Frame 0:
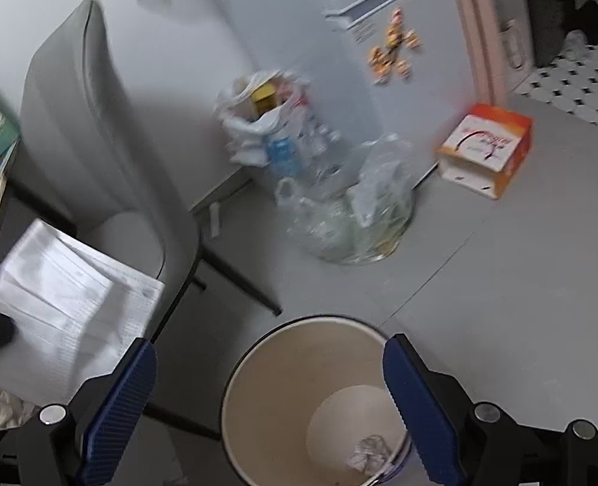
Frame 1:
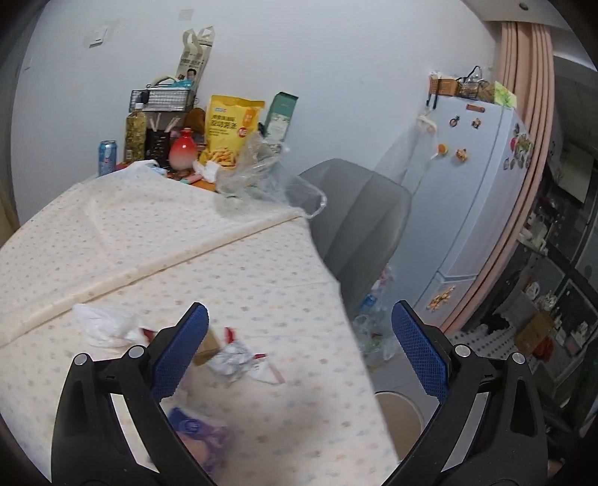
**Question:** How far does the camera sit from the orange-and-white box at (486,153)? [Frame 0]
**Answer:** 90.7 centimeters

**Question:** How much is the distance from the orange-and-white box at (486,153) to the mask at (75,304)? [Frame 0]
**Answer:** 101.0 centimeters

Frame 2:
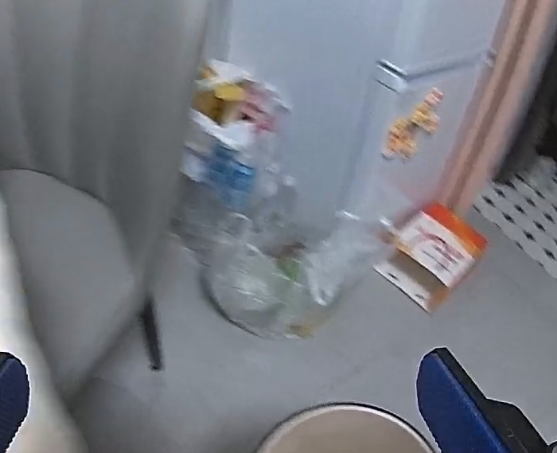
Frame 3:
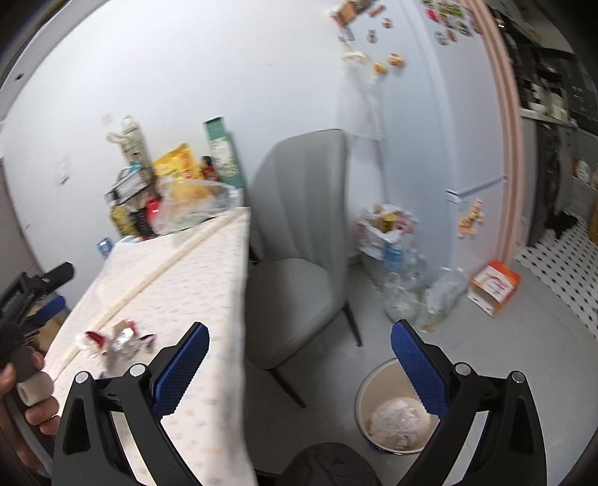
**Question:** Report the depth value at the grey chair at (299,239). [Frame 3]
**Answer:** 88.1 centimeters

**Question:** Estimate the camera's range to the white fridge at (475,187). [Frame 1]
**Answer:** 76.0 centimeters

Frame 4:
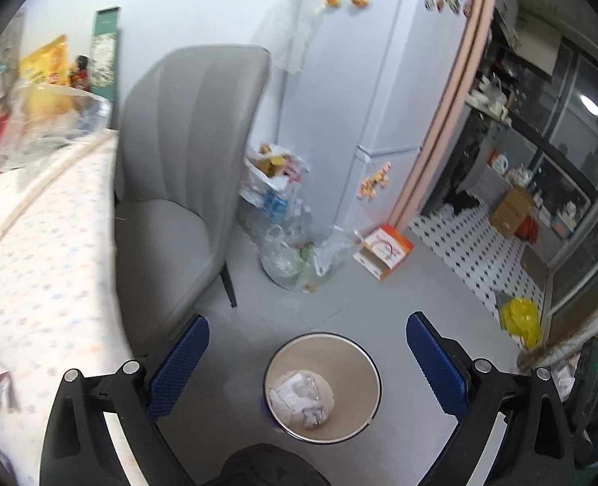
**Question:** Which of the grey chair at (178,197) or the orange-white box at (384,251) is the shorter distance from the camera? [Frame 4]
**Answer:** the grey chair

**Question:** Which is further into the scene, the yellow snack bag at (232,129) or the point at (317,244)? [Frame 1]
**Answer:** the point at (317,244)

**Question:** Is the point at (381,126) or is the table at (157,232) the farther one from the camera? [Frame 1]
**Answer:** the point at (381,126)

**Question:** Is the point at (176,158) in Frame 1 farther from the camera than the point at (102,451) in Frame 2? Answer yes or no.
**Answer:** no

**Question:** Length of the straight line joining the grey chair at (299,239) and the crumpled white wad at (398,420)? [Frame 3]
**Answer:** 72.6 centimeters

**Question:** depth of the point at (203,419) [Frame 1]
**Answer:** 14.9 centimeters

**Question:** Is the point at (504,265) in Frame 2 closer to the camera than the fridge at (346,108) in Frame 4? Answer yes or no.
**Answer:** no

